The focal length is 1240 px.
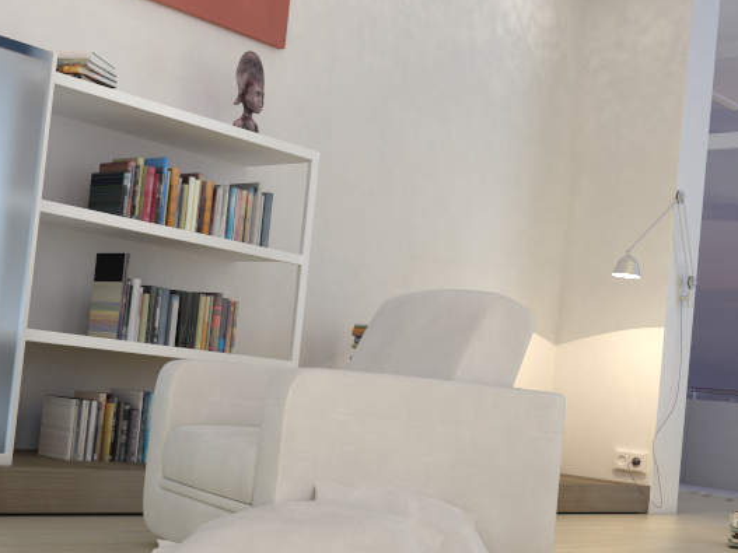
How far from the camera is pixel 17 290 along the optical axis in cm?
402

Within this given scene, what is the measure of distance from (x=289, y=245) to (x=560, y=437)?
9.08ft

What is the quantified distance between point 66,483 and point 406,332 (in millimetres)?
1324

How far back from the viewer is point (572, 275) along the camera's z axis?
7.86 m

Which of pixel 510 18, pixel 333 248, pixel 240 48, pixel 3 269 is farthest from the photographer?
pixel 510 18

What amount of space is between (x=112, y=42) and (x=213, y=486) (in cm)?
252

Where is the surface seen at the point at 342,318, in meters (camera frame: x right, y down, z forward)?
(-0.14, 0.21, 6.31)

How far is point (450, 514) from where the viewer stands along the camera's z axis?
3.18 meters

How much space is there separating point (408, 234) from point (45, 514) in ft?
10.1

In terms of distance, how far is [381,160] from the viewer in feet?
21.4

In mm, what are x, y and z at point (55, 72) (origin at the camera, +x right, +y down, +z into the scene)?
(-1056, -690, 4132)

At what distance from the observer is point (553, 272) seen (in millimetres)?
7832

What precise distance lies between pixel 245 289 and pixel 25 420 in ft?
4.37

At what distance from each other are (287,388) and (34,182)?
151cm

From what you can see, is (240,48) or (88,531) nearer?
(88,531)

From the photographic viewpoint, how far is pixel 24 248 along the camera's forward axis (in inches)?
159

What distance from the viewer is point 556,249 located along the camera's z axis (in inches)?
309

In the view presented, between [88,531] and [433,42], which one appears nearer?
[88,531]

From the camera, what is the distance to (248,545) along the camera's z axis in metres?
2.80

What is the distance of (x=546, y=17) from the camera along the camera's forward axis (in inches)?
304

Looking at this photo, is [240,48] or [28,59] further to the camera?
[240,48]

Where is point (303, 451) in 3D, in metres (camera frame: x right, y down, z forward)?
(-0.16, 0.43, 3.03)

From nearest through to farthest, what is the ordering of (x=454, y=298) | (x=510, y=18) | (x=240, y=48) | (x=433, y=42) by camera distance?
(x=454, y=298) → (x=240, y=48) → (x=433, y=42) → (x=510, y=18)
